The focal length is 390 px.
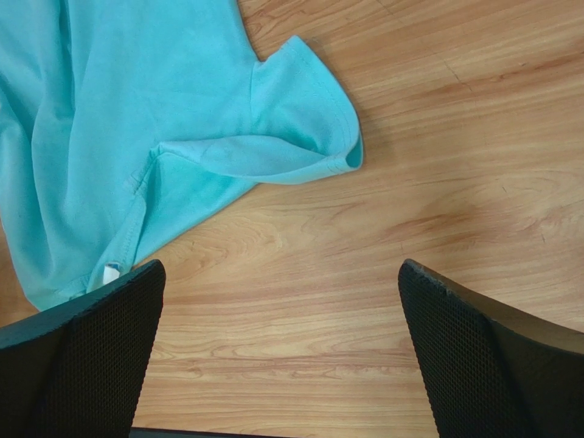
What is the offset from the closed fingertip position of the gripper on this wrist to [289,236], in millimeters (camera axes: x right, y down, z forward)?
(1, -1, 188)

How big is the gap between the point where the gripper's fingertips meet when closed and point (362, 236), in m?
0.172

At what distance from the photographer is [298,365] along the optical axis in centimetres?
33.3

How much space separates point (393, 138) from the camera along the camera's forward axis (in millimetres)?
301

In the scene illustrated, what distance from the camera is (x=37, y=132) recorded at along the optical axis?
0.444 metres

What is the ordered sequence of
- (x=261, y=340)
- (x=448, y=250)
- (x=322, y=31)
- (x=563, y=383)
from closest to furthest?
(x=563, y=383) → (x=448, y=250) → (x=322, y=31) → (x=261, y=340)

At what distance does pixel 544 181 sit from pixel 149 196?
0.342 metres

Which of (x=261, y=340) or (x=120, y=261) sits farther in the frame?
(x=120, y=261)

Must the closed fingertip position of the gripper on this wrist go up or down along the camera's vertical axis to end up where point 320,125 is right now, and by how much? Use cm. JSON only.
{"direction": "up", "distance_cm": 9.5}

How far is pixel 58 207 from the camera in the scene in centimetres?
44.0

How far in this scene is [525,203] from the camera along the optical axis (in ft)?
0.872

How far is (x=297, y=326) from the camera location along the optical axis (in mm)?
334

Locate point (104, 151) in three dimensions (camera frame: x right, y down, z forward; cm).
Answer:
(-20.7, -7.4, 42.8)

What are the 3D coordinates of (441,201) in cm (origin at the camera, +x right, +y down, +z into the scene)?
(10.9, -1.3, 28.7)

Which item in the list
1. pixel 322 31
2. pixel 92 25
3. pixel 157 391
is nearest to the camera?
pixel 322 31

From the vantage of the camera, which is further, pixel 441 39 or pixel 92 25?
pixel 92 25

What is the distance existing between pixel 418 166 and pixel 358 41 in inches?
4.42

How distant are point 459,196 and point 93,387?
0.259 m

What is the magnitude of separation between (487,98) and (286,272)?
20.2cm

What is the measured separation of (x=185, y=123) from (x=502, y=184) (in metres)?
0.282

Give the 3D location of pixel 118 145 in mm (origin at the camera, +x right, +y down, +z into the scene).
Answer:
(-187, -80, 419)

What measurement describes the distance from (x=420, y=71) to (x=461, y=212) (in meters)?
0.109

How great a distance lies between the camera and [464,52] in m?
0.281

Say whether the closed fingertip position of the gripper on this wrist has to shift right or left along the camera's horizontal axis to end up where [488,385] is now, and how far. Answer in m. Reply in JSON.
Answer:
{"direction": "right", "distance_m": 0.045}

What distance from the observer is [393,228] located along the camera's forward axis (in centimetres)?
30.2

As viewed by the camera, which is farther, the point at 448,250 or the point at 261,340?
the point at 261,340

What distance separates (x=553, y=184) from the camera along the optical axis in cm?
25.9
